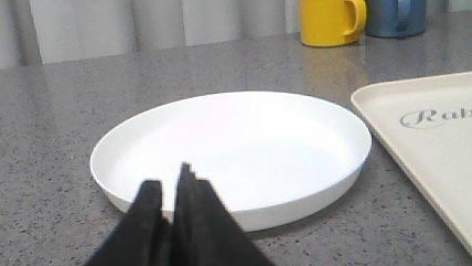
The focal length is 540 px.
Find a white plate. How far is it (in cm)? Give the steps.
Location: (279, 155)
Edge pixels: (90, 161), (363, 161)
Size in the image = 363 - 90 = 273 px
Real size ≈ 17.3 cm
Depth = focal length × real size / size in the image = 540 × 17.3 / 273 = 34.2 cm
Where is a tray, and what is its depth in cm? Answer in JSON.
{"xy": [456, 130], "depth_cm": 36.7}
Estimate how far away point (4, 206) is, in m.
0.358
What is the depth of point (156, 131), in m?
0.427
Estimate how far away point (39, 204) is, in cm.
35.5
